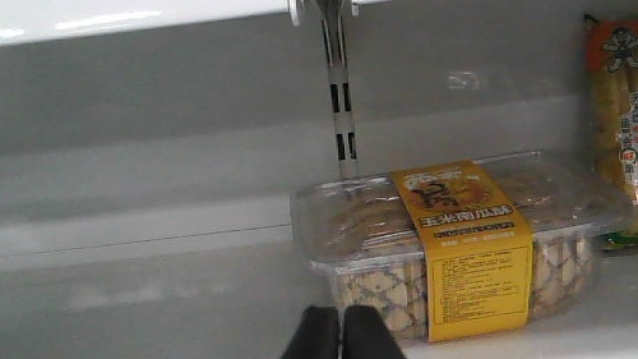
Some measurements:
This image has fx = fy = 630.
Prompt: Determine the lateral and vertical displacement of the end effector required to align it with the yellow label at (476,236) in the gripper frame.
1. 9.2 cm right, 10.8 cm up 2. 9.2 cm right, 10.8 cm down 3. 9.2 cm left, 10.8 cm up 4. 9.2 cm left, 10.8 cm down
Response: 2

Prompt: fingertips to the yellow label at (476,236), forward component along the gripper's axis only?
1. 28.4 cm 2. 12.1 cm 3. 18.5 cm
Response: 1

